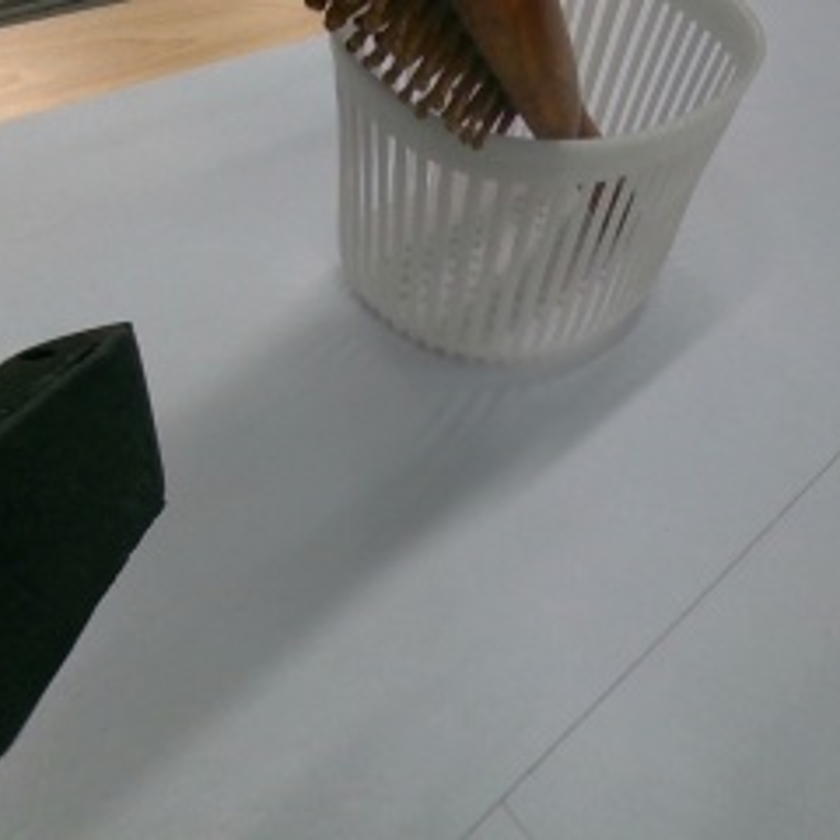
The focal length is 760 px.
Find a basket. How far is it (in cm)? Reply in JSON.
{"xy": [509, 236], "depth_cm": 20.6}
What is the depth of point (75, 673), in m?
0.18
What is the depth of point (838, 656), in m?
0.22
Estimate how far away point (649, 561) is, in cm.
22.6
